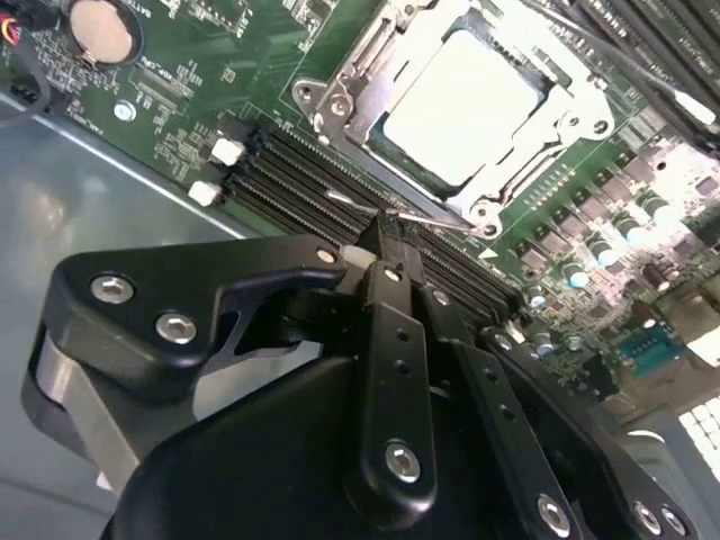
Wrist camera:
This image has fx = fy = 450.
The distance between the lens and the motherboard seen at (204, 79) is 16 cm.
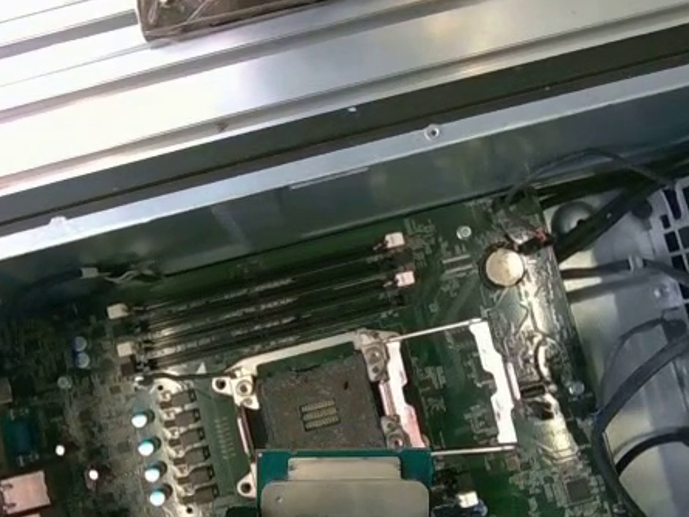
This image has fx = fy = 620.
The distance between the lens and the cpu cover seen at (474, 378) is 32 cm.
